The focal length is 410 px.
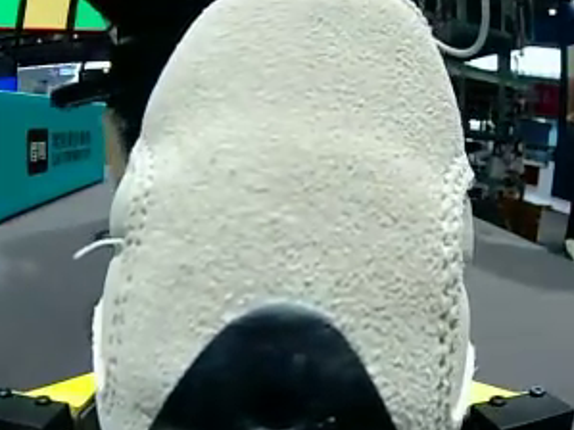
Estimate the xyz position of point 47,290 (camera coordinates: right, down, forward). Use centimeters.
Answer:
(-14.8, 4.6, 21.7)

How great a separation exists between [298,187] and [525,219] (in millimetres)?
3374

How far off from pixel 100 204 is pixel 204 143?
1.564 ft

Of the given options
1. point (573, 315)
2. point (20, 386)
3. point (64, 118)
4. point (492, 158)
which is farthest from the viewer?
point (492, 158)

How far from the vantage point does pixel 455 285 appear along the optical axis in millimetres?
64

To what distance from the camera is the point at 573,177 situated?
11.460ft

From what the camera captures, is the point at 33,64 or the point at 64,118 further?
the point at 33,64

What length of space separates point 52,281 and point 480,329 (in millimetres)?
267

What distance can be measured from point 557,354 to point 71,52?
572.0cm

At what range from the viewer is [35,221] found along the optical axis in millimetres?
374

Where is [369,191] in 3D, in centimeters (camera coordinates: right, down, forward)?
(1.4, -0.4, 6.6)

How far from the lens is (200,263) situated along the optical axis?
0.208ft

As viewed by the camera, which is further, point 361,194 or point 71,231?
point 71,231

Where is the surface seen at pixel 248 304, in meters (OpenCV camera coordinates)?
(-0.006, 0.013, 0.060)

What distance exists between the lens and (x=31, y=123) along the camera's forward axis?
1.332 feet

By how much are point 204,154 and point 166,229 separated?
0.047 feet

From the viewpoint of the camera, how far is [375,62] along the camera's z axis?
0.243 ft

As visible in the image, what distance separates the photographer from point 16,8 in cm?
426.9

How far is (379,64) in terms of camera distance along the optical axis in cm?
7.4

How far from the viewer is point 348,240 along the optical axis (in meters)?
0.064

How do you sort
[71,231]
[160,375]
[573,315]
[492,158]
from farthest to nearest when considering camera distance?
[492,158] > [71,231] > [573,315] > [160,375]

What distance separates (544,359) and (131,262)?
202mm

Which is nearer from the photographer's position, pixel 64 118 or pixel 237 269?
pixel 237 269
